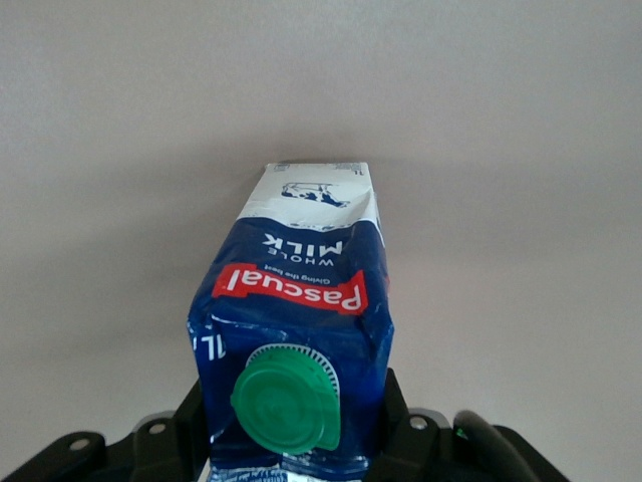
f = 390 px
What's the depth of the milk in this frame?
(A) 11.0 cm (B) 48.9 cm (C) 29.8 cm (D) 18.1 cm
(A)
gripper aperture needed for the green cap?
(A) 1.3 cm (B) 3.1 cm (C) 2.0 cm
(B)
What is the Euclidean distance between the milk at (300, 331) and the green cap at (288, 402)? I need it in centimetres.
2.1 cm
